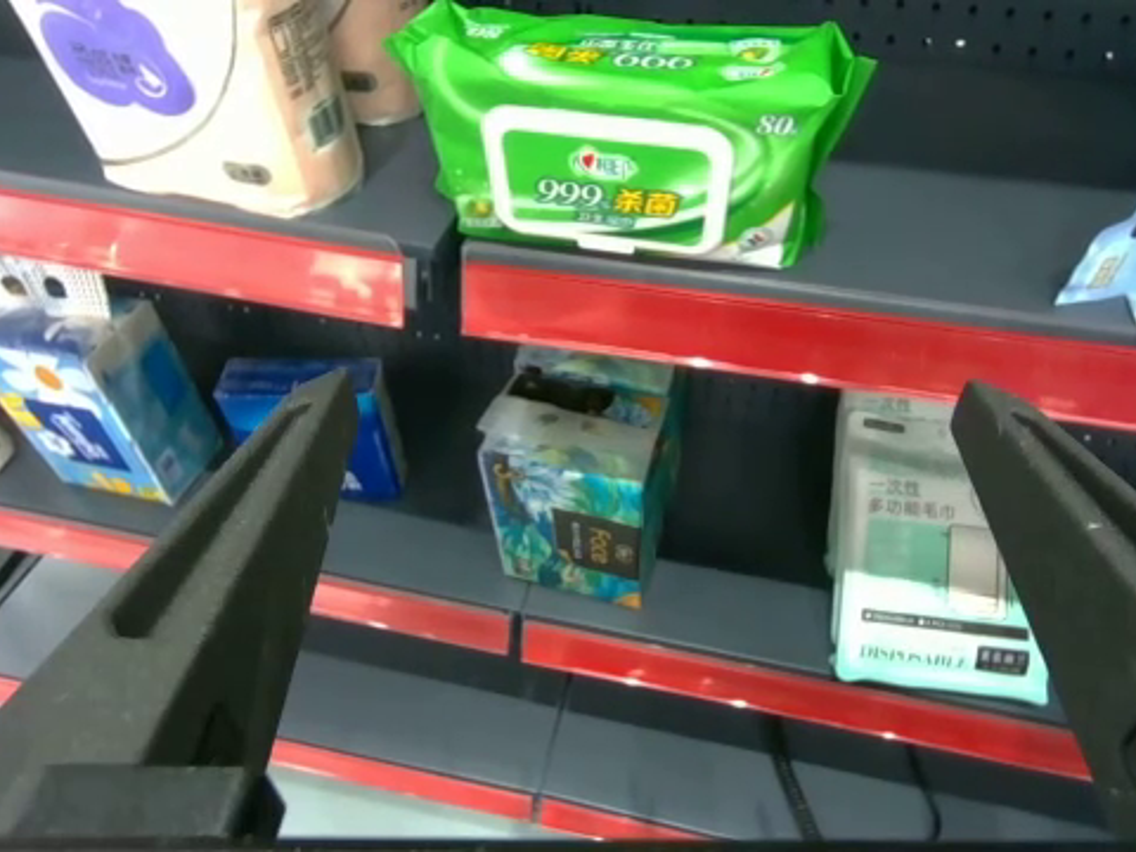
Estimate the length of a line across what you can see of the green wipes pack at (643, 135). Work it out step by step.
Physical size ≈ 18.6 cm
Endpoints: (429, 122), (830, 147)
Apparent size = sqrt((830 - 429)^2 + (147 - 122)^2) = 402 px
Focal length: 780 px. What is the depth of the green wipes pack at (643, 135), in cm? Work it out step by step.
Depth = focal length * physical size / apparent size = 780 * 18.6 / 402 = 36.1 cm
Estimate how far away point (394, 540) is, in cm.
73.7
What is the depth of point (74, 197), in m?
0.445
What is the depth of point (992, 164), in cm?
48.1
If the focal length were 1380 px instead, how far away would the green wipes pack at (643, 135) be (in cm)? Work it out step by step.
Depth = focal length * physical size / apparent size = 1380 * 18.6 / 402 = 63.9 cm
